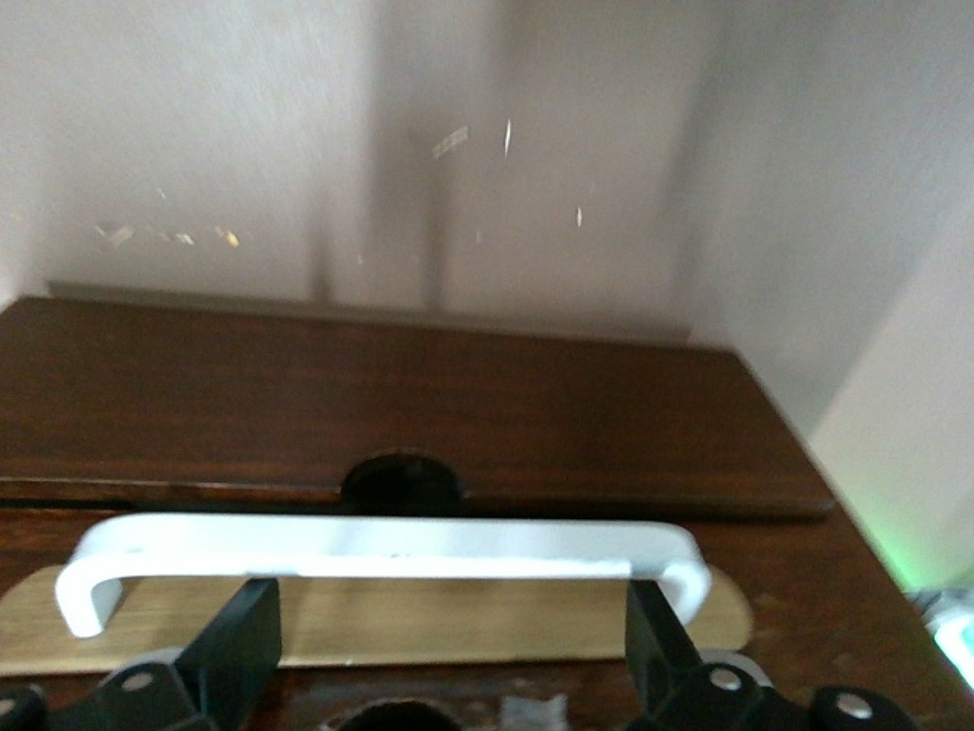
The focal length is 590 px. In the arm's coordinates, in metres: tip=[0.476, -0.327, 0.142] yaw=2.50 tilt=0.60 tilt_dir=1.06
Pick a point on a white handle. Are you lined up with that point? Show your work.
White handle: pixel (381, 552)
Spot straight below the gripper: (454, 583)
Error right in the image ≈ -0.016 m
Error up in the image ≈ 0.030 m
Image right, in the arm's axes = (cos(yaw), sin(yaw)) = (cos(2.50), sin(2.50)) = (-0.801, 0.598)
Image up, in the arm's axes = (-sin(yaw), cos(yaw)) = (-0.598, -0.801)
Move = error right · image right + error up · image up = -0.016 · (-0.801, 0.598) + 0.030 · (-0.598, -0.801) = (-0.005, -0.034) m
Goal = tip + move = (0.476, -0.327) + (-0.005, -0.034) = (0.471, -0.361) m
Distance to move = √((-0.005)² + (-0.034)²) = 0.034 m
Lined up (within 0.02 m)? 0.034 ≥ 0.02, so no
